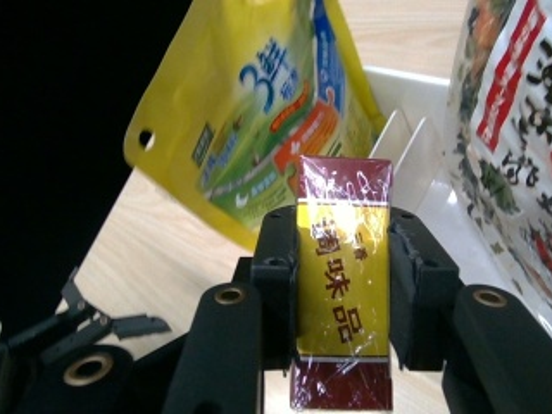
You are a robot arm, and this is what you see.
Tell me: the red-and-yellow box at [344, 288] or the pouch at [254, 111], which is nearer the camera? the red-and-yellow box
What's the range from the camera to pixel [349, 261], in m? 0.089 metres
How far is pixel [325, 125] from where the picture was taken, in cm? 21.9 centimetres
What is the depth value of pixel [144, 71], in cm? 104.9 centimetres
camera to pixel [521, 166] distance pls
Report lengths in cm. 15.3 centimetres
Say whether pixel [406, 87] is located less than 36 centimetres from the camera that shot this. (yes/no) yes
